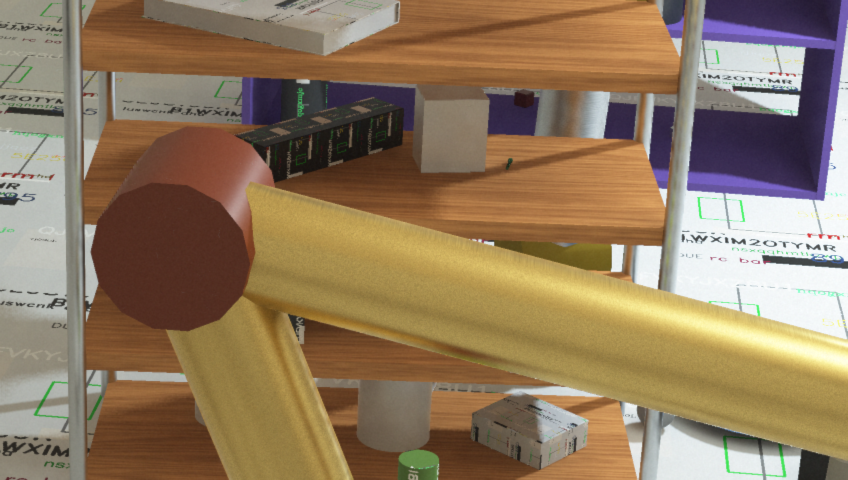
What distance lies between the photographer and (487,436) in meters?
2.043

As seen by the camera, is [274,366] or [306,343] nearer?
[274,366]

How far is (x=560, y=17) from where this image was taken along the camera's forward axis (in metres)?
1.939

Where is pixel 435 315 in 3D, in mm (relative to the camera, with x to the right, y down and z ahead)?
(7, 46, 1297)

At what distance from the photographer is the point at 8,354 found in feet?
7.304

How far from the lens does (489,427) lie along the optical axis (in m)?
2.038

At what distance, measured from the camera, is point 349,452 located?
2023 mm

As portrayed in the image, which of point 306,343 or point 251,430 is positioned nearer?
point 251,430

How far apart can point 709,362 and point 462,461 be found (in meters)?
0.743

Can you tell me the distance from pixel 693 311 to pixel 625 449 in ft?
2.494

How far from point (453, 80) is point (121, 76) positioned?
4.652 feet

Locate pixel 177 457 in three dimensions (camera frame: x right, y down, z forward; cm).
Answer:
(-23.3, 20.6, 199.7)

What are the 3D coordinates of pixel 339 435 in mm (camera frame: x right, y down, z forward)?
(-82, 190, 2055)

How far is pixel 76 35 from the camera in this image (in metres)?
1.760

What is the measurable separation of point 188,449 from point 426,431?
0.229 metres

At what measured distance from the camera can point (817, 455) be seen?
202.2 centimetres

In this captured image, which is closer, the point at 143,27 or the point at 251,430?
the point at 251,430

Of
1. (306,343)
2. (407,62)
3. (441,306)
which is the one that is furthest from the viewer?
(306,343)

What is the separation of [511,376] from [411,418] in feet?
0.531

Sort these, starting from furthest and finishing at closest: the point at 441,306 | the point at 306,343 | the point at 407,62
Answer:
the point at 306,343 → the point at 407,62 → the point at 441,306

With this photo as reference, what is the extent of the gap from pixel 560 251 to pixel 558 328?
894 millimetres

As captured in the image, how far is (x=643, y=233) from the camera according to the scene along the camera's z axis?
6.051ft

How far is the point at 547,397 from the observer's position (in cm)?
215.5
